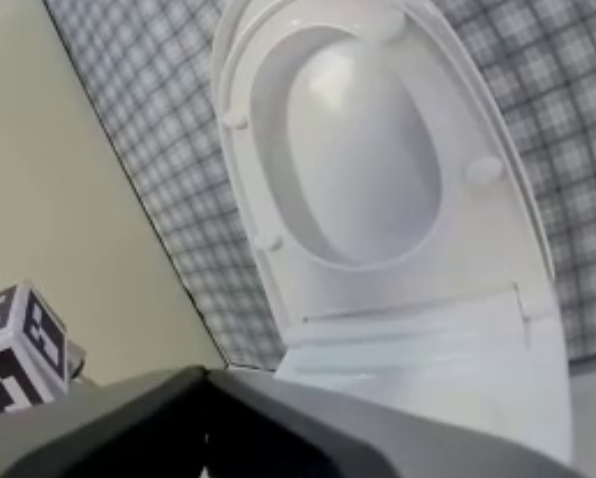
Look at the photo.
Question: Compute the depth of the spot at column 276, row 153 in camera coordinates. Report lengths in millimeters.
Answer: Roughly 511 mm

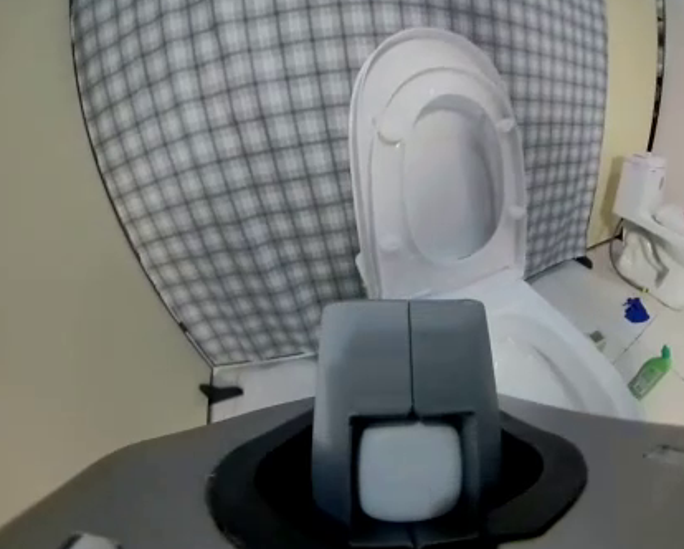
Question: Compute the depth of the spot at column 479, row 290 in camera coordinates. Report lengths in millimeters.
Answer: Roughly 506 mm

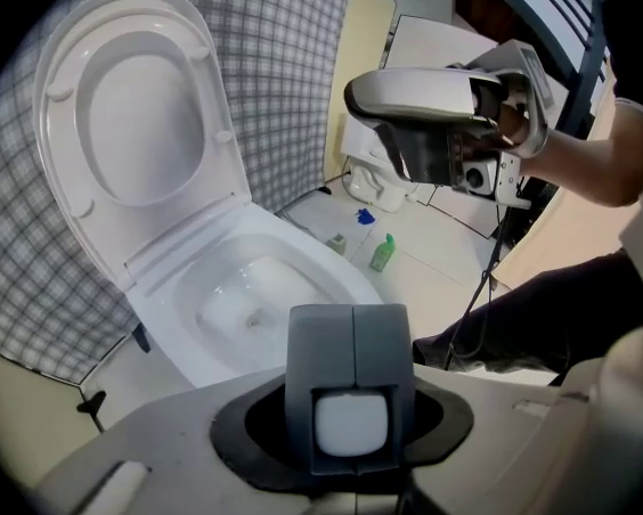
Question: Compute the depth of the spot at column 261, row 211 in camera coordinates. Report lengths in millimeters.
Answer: Roughly 435 mm

